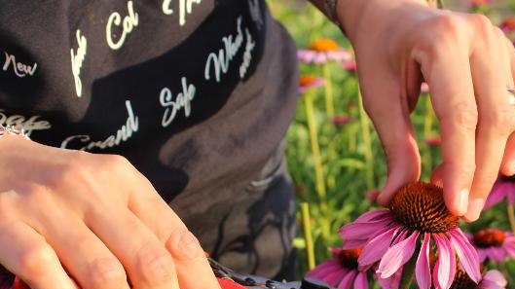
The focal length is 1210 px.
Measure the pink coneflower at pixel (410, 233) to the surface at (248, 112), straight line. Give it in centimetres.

They're about 24.4 cm apart.

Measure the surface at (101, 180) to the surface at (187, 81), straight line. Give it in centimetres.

They're about 26.4 cm apart.

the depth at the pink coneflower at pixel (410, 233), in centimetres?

Estimated at 63.8 cm.

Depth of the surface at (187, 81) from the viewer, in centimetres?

Close to 78.4 cm.

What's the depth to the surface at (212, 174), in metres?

Its depth is about 0.811 m.

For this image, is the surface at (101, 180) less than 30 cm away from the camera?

Nope

